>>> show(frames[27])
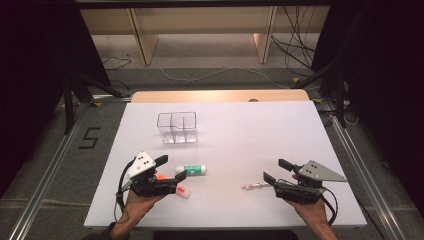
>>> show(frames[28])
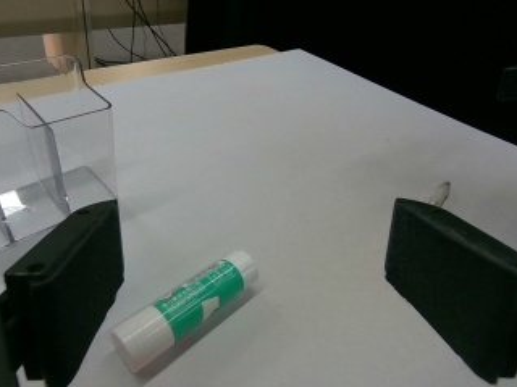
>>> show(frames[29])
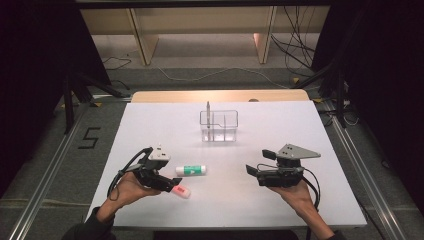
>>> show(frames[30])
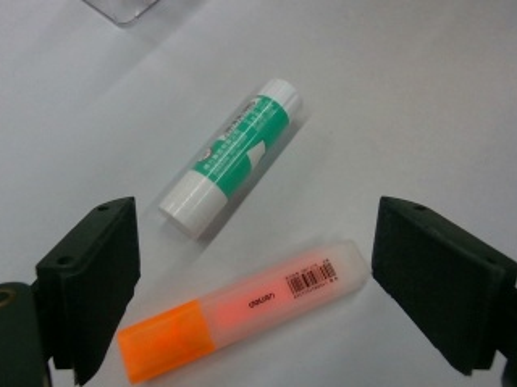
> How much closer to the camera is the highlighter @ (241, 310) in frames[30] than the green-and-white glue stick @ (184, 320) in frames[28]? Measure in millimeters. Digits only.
41
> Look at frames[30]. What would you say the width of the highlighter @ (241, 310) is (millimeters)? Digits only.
23
